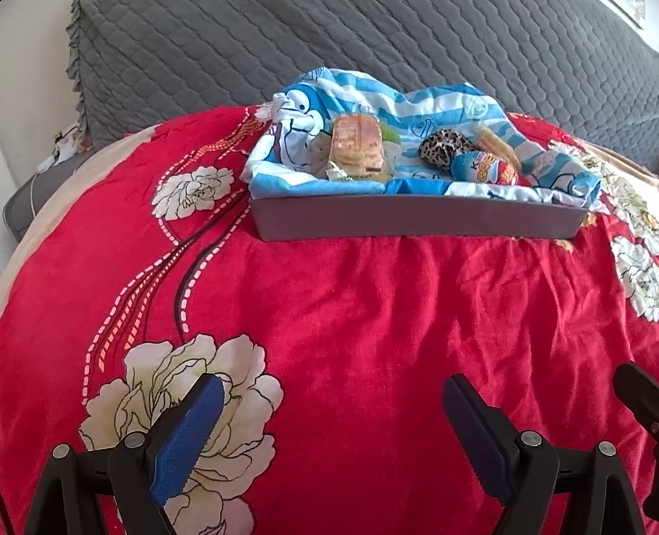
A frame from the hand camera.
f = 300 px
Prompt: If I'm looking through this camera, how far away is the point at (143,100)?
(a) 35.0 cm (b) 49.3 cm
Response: b

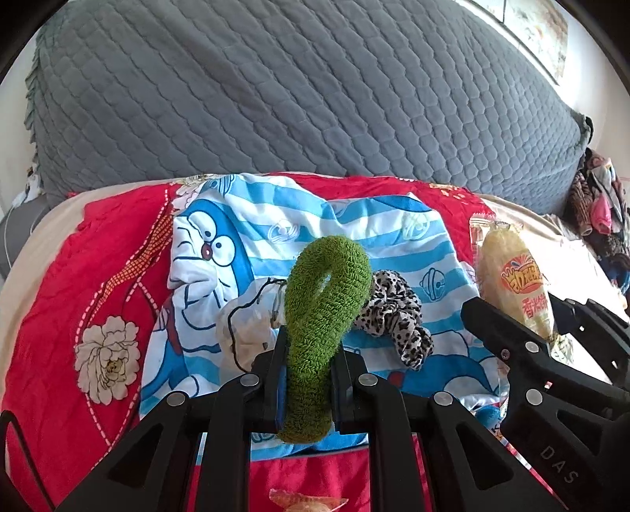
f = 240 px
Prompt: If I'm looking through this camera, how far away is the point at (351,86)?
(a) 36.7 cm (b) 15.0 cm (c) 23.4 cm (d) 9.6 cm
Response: a

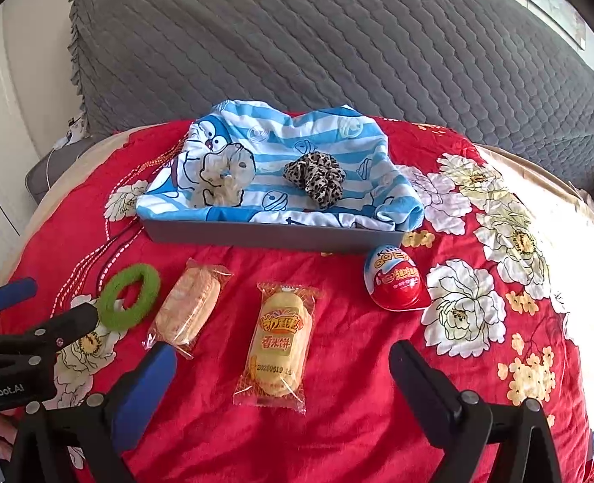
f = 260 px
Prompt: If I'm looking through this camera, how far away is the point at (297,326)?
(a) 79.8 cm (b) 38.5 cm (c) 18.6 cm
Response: c

